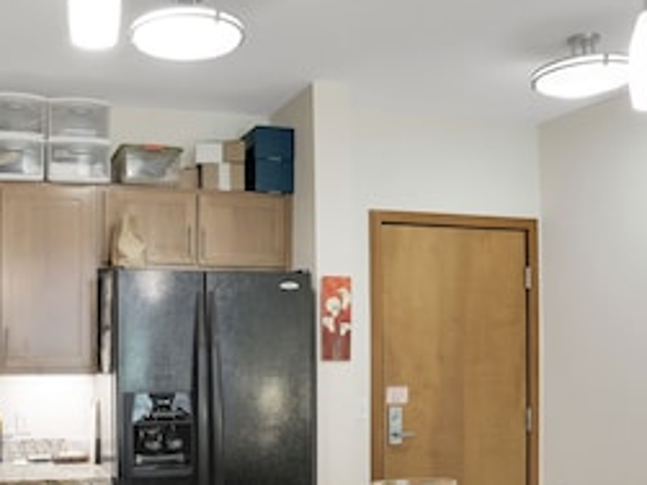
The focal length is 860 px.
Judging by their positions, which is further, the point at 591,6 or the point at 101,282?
the point at 101,282

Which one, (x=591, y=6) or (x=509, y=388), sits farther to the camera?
(x=509, y=388)

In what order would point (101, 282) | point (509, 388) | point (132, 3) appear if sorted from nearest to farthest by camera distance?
1. point (132, 3)
2. point (101, 282)
3. point (509, 388)

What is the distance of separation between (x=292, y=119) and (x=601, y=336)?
71.4 inches

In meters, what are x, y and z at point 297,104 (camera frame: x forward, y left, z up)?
(4.19, 0.14, 0.65)

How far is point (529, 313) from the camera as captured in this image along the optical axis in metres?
4.65

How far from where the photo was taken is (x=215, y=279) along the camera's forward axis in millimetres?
3645

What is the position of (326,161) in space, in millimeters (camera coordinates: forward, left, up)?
(3988, 2, 360)

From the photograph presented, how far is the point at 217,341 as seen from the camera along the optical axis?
360 cm

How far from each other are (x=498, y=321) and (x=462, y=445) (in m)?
0.68

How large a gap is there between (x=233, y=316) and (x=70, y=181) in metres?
1.02

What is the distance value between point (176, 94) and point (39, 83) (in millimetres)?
631

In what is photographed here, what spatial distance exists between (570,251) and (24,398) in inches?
110

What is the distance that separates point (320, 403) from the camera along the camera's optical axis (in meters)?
3.89

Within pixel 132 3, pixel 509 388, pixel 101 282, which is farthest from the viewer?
pixel 509 388

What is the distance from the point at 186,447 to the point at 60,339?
84cm

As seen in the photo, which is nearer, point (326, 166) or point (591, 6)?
point (591, 6)

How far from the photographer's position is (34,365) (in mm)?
3803

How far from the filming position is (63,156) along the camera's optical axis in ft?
13.0

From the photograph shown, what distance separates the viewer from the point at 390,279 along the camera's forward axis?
4383 millimetres

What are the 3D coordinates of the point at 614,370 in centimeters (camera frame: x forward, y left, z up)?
(415, -135, -61)

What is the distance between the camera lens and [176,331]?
3566 millimetres

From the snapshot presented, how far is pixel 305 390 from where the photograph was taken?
374 centimetres
